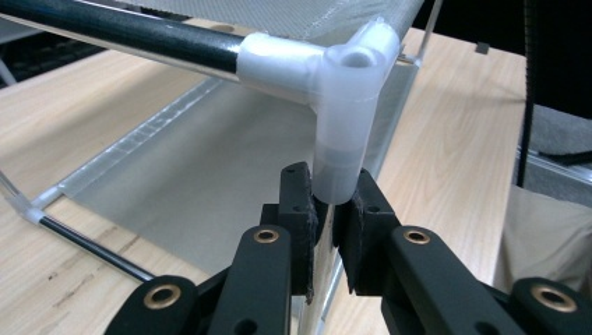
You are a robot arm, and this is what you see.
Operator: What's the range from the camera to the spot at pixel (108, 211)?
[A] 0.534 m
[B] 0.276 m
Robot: B
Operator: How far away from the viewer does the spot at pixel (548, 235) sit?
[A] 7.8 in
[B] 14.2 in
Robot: B
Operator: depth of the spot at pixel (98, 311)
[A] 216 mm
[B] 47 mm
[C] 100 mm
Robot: A
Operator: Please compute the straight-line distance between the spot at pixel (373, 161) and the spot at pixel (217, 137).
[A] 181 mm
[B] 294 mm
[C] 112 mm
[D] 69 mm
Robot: A
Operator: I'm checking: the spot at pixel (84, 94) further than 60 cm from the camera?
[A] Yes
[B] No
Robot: B
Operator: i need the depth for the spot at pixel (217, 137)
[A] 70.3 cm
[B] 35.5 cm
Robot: B
